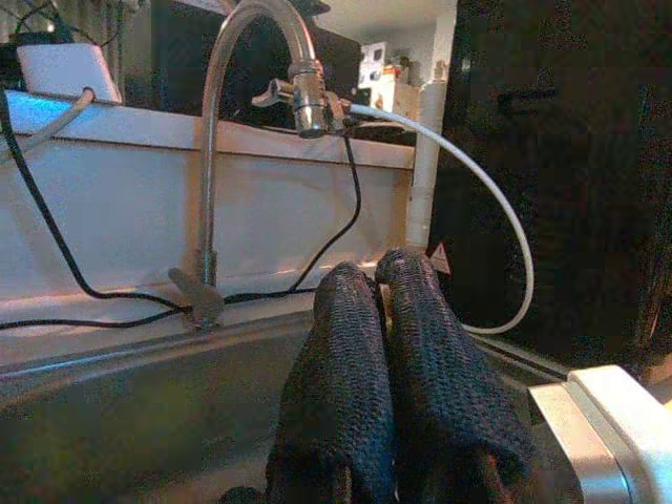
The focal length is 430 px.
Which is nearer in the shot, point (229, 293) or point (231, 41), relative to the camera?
point (231, 41)

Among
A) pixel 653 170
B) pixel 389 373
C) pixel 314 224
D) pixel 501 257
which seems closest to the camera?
pixel 389 373

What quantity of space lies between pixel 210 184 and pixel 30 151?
0.163m

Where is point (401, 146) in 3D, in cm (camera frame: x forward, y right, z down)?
(64.7, 9.5, -16.7)

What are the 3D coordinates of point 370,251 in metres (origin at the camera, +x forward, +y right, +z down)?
(0.702, 0.051, -0.008)

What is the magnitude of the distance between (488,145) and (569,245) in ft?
0.498

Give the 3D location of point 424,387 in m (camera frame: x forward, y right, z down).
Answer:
(0.061, 0.012, 0.019)

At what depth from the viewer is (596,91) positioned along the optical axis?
421 mm

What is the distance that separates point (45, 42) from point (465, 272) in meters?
0.499

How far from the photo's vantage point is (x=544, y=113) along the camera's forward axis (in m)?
0.462

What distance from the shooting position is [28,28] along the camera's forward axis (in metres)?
0.389

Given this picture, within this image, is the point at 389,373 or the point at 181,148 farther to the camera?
the point at 181,148

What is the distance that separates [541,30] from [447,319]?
501 mm

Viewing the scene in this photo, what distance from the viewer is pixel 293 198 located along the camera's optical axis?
59.0 cm

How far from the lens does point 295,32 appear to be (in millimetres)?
325

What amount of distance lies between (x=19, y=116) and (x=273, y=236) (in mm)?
307

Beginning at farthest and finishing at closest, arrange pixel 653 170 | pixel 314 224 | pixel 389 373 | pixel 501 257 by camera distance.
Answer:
1. pixel 314 224
2. pixel 501 257
3. pixel 653 170
4. pixel 389 373

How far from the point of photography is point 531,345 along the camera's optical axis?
50.1cm

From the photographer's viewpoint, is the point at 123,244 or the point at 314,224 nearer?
the point at 123,244

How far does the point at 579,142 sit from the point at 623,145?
0.041m

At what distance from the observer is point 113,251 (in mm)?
466

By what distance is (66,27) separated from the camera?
369mm

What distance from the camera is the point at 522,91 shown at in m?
0.478
